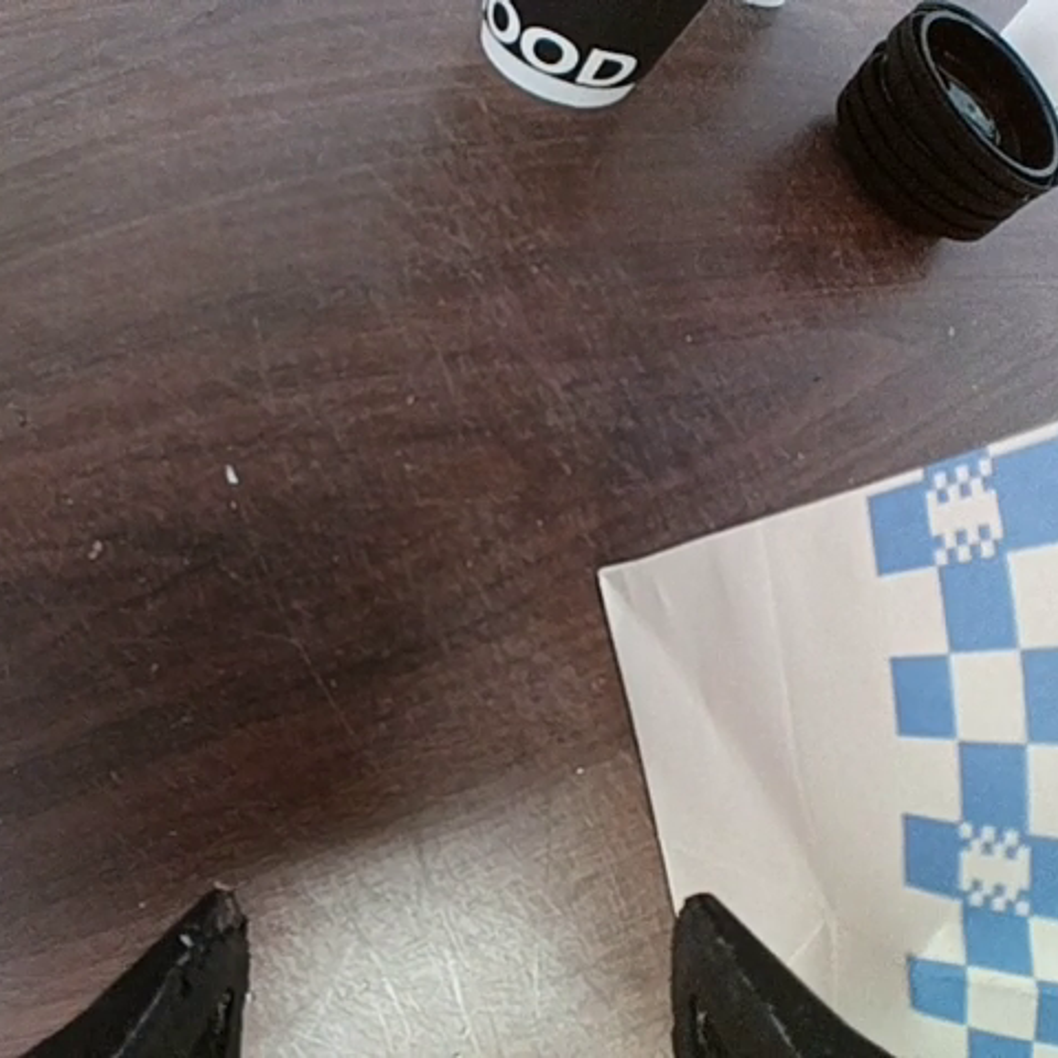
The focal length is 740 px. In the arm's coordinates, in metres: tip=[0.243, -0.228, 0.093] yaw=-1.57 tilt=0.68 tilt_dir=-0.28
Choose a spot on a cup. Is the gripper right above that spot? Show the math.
Cup: pixel (578, 54)
Where the gripper would land: (386, 838)
Error right in the image ≈ 0.048 m
Error up in the image ≈ 0.231 m
Image right, in the arm's axes = (cos(yaw), sin(yaw)) = (cos(-1.57), sin(-1.57)) = (0.001, -1.000)
Image up, in the arm's axes = (-sin(yaw), cos(yaw)) = (1.000, 0.001)
Move = error right × image right + error up × image up = 0.048 × (0.001, -1.000) + 0.231 × (1.000, 0.001) = (0.231, -0.048) m
Goal = tip + move = (0.243, -0.228) + (0.231, -0.048) = (0.474, -0.276) m
Length of the move = √(0.231² + (-0.048)²) = 0.236 m
Lined up (within 0.02 m)? 0.236 ≥ 0.02, so no
